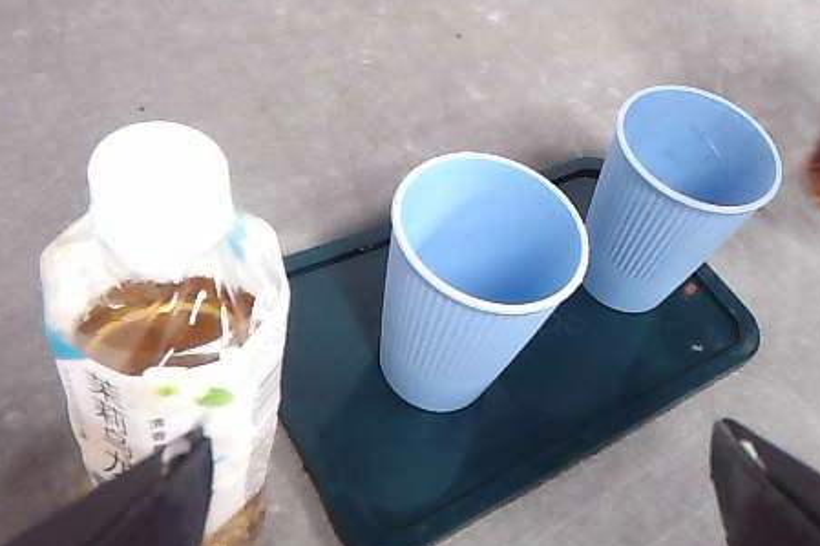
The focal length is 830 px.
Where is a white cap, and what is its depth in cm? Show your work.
Pixel: (161, 189)
Opposite edges: (149, 123), (172, 278)
Size in pixels = √((172 - 149)² + (278 - 123)²) = 157 px
Physical size ≈ 3.8 cm
Distance from the camera = focal length × physical size / size in pixels = 830 × 3.8 / 157 = 20.1 cm
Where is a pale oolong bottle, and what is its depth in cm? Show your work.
Pixel: (165, 285)
Opposite edges: (53, 351), (282, 351)
Size in pixels = 282 - 53 = 229 px
Physical size ≈ 5.8 cm
Distance from the camera = focal length × physical size / size in pixels = 830 × 5.8 / 229 = 21.0 cm
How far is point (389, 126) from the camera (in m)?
0.522
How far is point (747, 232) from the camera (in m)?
0.540
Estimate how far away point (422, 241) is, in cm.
37.5
